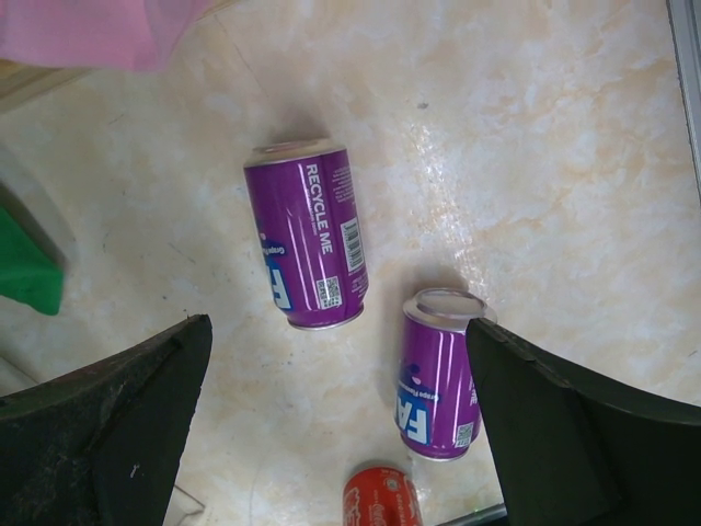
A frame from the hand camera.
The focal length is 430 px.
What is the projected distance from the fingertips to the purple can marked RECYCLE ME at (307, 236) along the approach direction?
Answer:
3.7 inches from the fingertips.
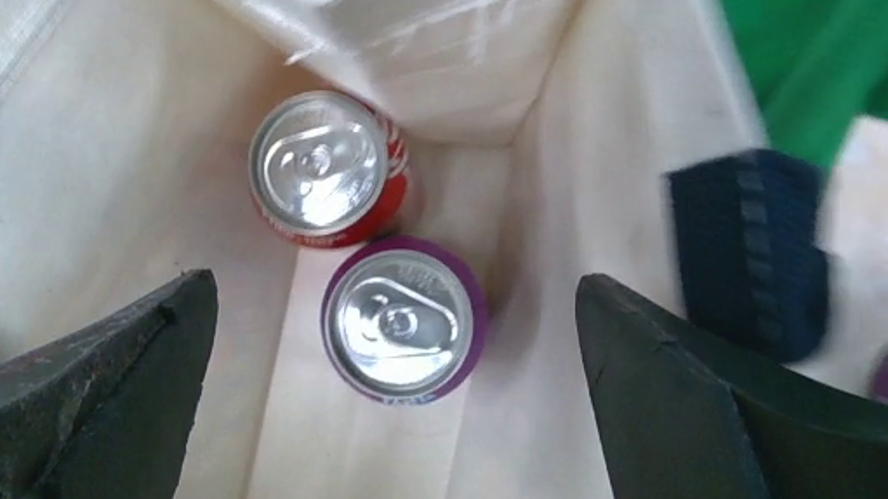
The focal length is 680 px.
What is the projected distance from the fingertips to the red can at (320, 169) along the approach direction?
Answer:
3.7 inches from the fingertips.
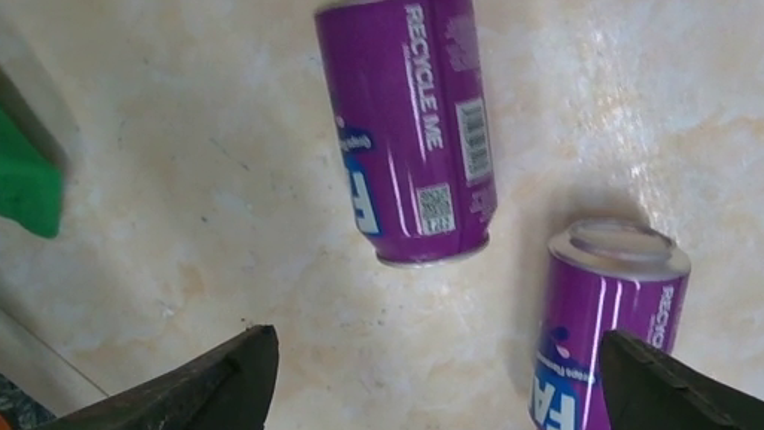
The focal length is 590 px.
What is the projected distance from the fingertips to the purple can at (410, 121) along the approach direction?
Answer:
4.1 inches from the fingertips.
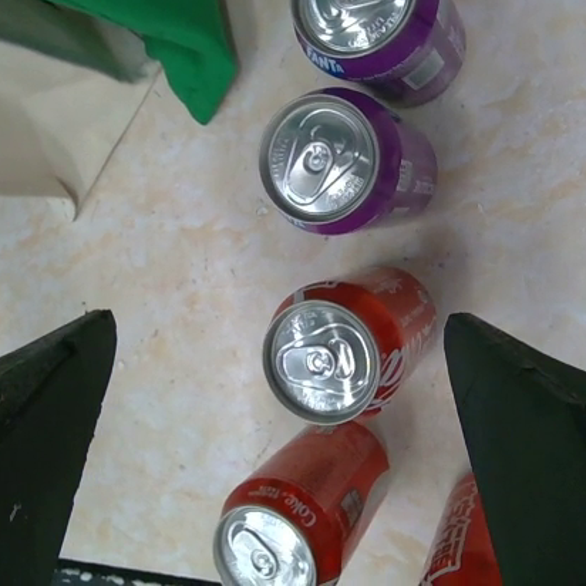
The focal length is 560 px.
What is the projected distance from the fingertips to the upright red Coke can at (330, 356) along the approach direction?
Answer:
1.4 inches from the fingertips.
